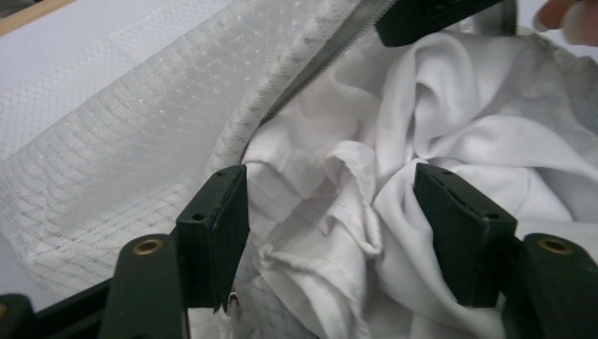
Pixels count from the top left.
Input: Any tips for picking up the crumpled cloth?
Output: Pinch a raised fold and lift slowly so it doesn't snag on the mesh or zip.
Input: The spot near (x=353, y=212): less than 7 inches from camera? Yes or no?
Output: Yes
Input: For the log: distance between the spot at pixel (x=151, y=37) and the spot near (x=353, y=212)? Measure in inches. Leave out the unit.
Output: 10.5
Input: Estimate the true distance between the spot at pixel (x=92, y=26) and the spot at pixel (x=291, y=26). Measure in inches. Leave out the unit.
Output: 7.7
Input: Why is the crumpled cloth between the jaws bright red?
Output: It isn't red, the cloth there is white.
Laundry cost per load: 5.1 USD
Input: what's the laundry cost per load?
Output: 5.1 USD
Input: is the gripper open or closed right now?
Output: It's open, with the two jaws spread well apart.
